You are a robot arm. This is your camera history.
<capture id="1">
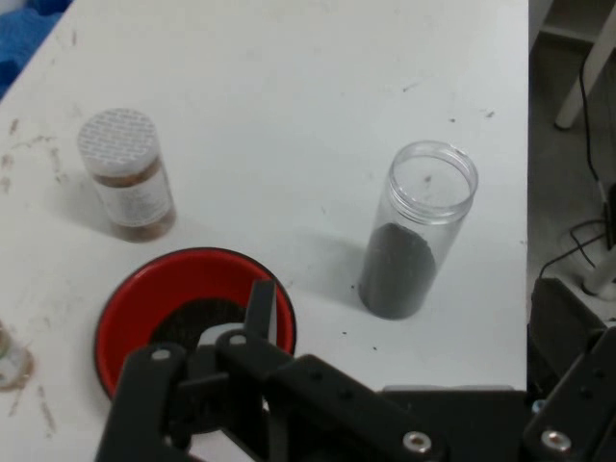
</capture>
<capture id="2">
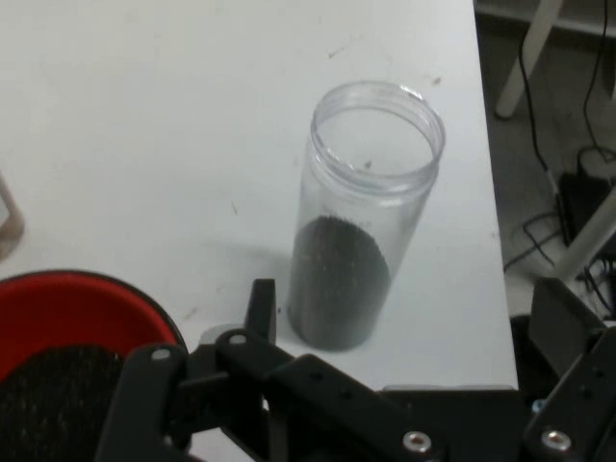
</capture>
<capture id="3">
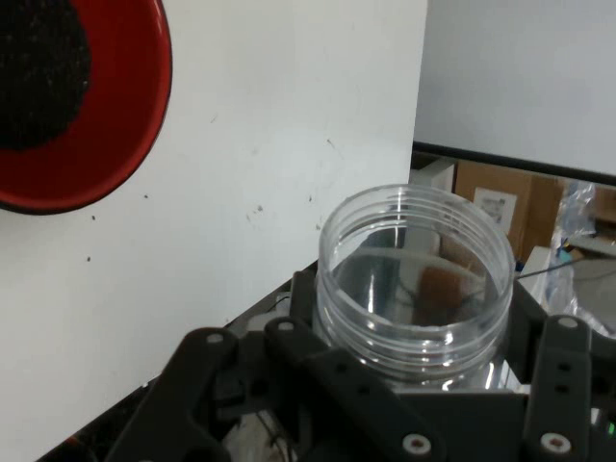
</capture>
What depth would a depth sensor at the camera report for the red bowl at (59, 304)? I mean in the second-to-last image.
34.4 centimeters
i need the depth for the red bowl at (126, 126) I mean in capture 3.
35.7 centimeters
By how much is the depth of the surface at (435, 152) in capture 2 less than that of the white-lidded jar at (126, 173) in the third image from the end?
21.0 centimeters
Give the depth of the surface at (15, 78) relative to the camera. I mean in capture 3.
30.7 centimeters
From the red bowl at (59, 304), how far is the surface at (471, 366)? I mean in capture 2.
26.4 centimeters
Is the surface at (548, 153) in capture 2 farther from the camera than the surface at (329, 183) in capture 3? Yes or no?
yes
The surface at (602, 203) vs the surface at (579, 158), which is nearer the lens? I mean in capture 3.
the surface at (579, 158)
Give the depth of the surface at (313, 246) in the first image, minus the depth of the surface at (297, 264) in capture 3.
-10.3 centimeters
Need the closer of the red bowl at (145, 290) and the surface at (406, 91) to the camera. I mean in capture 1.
the red bowl at (145, 290)
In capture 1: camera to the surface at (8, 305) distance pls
52.5 centimeters
